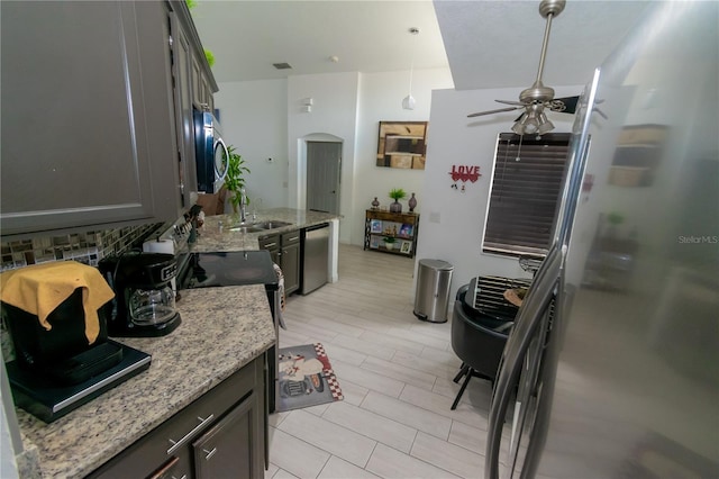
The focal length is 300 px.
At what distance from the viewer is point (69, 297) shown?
2.57 ft

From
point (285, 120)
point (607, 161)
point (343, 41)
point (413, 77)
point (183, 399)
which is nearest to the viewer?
point (607, 161)

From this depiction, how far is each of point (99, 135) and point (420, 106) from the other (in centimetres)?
516

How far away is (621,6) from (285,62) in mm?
4871

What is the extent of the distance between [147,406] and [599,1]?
255cm

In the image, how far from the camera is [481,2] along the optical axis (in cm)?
167

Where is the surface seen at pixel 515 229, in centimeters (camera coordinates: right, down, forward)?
(159, -10, 310)

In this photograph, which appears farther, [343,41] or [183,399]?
[343,41]

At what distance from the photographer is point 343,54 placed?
4637 mm

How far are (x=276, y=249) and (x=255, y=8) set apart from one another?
9.17 feet

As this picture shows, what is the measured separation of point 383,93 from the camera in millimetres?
5430

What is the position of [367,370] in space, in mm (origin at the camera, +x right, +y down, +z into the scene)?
(67, 1047, 2424)

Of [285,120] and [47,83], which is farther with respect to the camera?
[285,120]

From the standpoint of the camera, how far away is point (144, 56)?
2.87 feet

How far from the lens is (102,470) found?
71 cm

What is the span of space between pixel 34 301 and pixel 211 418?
0.59 metres

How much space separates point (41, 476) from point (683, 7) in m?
1.29

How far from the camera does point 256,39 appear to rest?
14.4 feet

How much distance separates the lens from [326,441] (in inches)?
70.3

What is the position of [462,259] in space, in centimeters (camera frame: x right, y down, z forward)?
(113, 22, 333)

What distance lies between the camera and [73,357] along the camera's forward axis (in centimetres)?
84

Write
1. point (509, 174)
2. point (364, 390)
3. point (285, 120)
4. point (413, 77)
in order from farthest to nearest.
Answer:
point (285, 120), point (413, 77), point (509, 174), point (364, 390)

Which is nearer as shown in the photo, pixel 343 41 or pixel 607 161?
pixel 607 161
